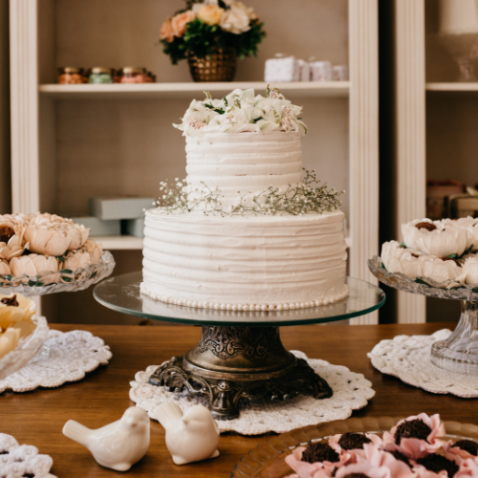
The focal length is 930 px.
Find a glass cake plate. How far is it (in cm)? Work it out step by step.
Position in the image: (184, 315)
Endpoints: (96, 297), (380, 306)
Size in pixels = √((380 − 96)² + (306 − 297)²) = 284 px
Real size ≈ 33.6 cm
Distance = focal length × real size ÷ size in pixels = 930 × 33.6 ÷ 284 = 110.0 cm
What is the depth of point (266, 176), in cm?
115.1
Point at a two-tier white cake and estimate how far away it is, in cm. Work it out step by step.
Position in the image: (245, 214)
Endpoints: (239, 90), (247, 310)
Size in pixels = √((247 − 239)² + (310 − 90)²) = 220 px
Real size ≈ 27.2 cm
Distance = focal length × real size ÷ size in pixels = 930 × 27.2 ÷ 220 = 115.0 cm
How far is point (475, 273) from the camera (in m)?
1.117
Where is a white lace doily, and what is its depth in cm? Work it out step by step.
Position in the image: (272, 411)
Endpoints: (137, 403), (374, 394)
Size in pixels = √((374 − 137)² + (403 − 394)²) = 237 px
Real size ≈ 27.9 cm
Distance = focal length × real size ÷ size in pixels = 930 × 27.9 ÷ 237 = 109.5 cm
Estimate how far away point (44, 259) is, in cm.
117.8
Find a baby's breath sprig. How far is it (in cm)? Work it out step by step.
Position in the image: (250, 201)
Endpoints: (157, 203), (344, 191)
Size in pixels = √((344 − 157)² + (203 − 191)²) = 187 px
Real size ≈ 23.6 cm
Distance = focal length × real size ÷ size in pixels = 930 × 23.6 ÷ 187 = 117.4 cm
